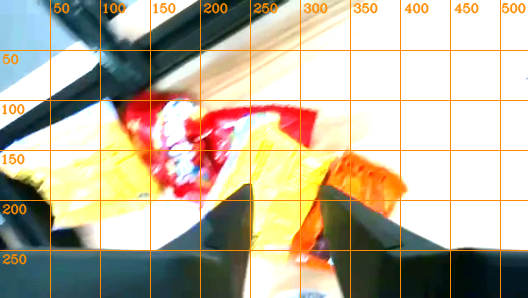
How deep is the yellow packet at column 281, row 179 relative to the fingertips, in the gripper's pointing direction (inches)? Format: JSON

{"value_in": 1.2}

